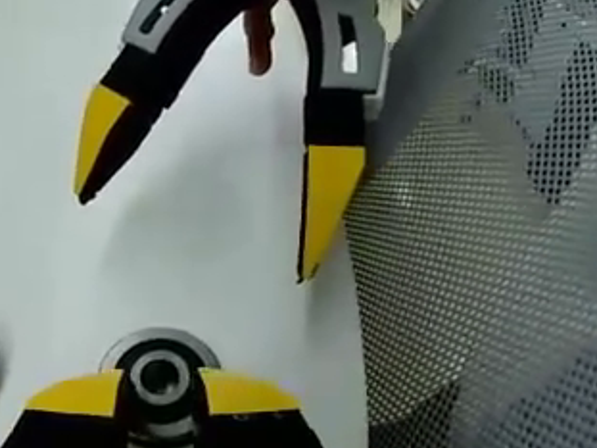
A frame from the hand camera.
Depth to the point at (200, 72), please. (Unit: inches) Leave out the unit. 11.6
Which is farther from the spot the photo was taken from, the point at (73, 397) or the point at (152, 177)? point at (152, 177)
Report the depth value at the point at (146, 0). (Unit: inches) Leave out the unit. 5.9
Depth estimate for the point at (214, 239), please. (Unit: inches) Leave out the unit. 7.4
